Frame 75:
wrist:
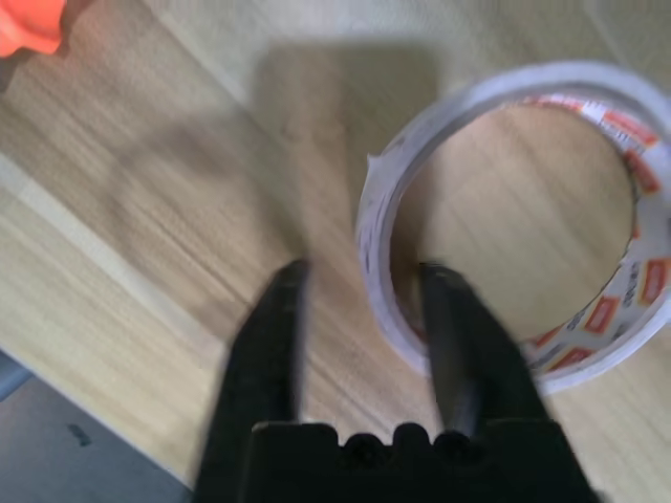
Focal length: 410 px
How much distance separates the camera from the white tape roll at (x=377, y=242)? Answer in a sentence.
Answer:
The distance from the camera to the white tape roll at (x=377, y=242) is 10.2 centimetres.
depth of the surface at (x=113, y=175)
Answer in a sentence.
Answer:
The distance from the camera to the surface at (x=113, y=175) is 11.1 centimetres.
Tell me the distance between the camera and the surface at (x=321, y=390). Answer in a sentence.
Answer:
Seen from the camera, the surface at (x=321, y=390) lies at a depth of 12.9 centimetres.
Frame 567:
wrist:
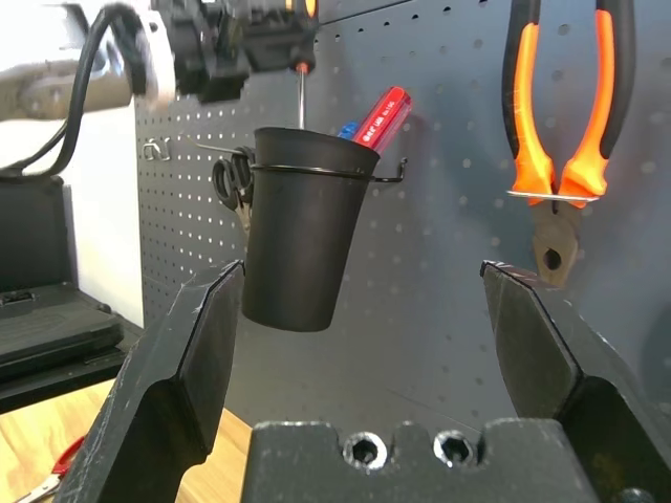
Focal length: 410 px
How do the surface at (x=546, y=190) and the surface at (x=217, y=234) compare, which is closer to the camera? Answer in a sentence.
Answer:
Of the surface at (x=546, y=190) and the surface at (x=217, y=234), the one in front from the camera's view is the surface at (x=546, y=190).
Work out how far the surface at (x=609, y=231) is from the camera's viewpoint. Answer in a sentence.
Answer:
The surface at (x=609, y=231) appears at a camera distance of 22.3 centimetres.
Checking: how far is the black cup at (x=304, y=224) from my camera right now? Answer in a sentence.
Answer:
In camera coordinates, the black cup at (x=304, y=224) has a depth of 24.7 centimetres.
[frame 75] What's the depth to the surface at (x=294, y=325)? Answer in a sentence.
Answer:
The surface at (x=294, y=325) is at a depth of 9.2 centimetres.
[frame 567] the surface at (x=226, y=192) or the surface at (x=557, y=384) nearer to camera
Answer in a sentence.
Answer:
Of the surface at (x=226, y=192) and the surface at (x=557, y=384), the lower depth value goes to the surface at (x=557, y=384).
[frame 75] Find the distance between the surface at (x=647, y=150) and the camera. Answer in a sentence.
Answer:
The camera sees the surface at (x=647, y=150) at a depth of 10.2 centimetres.
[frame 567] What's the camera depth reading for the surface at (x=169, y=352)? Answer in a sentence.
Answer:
From the look of it, the surface at (x=169, y=352) is 8.2 centimetres from the camera.
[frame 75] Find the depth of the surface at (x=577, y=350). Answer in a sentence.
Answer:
The depth of the surface at (x=577, y=350) is 11.2 centimetres.
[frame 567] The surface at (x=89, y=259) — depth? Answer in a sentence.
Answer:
The surface at (x=89, y=259) has a depth from the camera of 116.8 centimetres.
